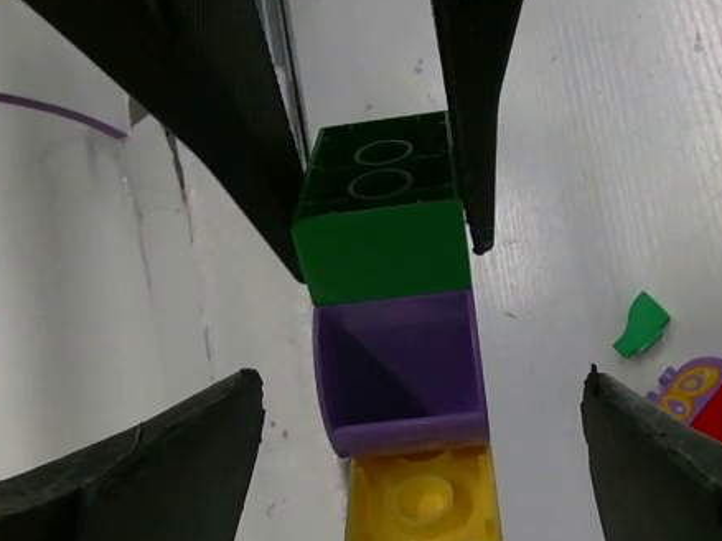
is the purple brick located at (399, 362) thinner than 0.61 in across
no
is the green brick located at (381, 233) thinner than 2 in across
yes
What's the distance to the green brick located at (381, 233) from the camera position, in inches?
The depth is 4.7 in.
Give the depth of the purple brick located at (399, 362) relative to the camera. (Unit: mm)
The camera is 129 mm from the purple brick located at (399, 362).
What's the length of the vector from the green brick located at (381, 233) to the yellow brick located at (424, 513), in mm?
That's roughly 58 mm.
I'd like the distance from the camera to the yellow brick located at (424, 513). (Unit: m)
Estimated at 0.133 m.
